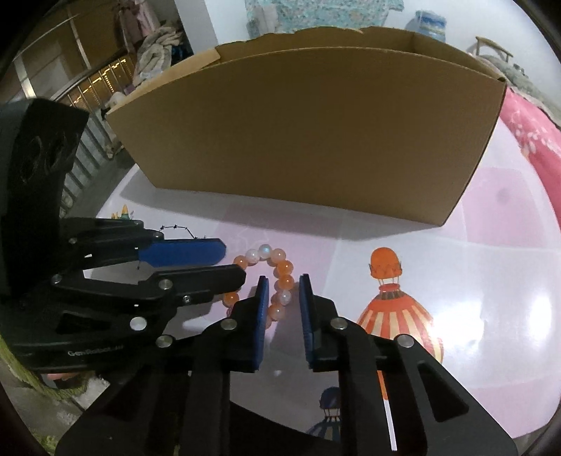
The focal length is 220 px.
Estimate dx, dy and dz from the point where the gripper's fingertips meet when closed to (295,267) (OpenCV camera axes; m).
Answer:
(0.004, -0.014, 0.002)

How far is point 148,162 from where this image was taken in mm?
170

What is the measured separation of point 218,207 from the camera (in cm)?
17.2

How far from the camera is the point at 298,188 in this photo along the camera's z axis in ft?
0.47

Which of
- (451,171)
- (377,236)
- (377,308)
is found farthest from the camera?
(377,236)

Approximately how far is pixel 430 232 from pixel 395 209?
3.1 cm

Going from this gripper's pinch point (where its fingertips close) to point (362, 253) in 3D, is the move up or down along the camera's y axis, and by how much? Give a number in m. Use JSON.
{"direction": "up", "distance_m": 0.022}

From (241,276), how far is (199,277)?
0.98 inches

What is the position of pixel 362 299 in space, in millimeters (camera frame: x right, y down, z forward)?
(42, 39, 111)

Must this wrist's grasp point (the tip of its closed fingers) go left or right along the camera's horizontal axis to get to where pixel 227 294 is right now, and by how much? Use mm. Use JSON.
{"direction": "left", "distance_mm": 38}

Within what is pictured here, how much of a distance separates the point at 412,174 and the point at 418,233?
4.6 cm

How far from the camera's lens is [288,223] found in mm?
149

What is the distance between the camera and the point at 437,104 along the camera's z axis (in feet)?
0.20

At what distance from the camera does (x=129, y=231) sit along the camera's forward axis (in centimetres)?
12.2

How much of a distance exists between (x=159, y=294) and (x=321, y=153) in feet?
0.34

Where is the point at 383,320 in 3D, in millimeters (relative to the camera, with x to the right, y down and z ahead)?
(53, 49, 101)

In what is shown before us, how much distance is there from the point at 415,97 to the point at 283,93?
2.26 inches

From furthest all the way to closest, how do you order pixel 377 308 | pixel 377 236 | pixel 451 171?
pixel 377 236, pixel 377 308, pixel 451 171

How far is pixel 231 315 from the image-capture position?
0.274 ft

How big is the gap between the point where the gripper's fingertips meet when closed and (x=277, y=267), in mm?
16

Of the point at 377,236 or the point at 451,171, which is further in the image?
the point at 377,236

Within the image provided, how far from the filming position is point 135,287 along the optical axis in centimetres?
7.2

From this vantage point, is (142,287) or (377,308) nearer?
(142,287)

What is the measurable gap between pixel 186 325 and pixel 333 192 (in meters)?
0.13

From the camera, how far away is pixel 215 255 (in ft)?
0.45

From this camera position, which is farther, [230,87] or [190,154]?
[190,154]

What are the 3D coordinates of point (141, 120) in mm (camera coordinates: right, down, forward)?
(-110, -83, 119)
